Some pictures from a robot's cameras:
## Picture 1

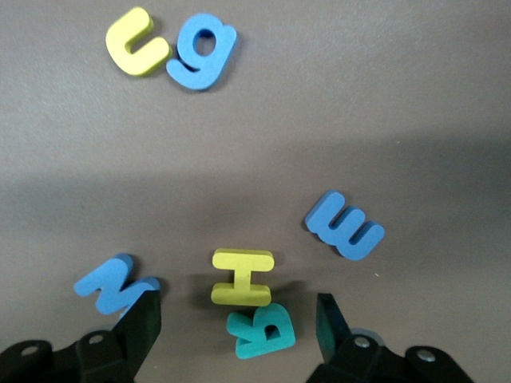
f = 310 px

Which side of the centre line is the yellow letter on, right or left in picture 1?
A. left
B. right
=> A
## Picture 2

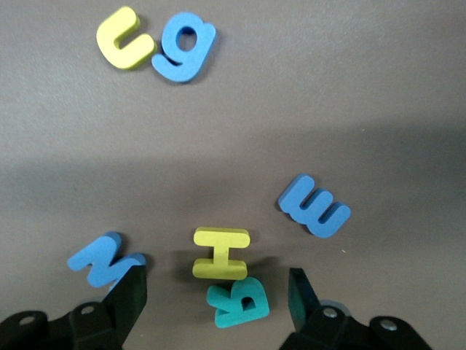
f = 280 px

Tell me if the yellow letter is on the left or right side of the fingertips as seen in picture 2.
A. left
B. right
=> A
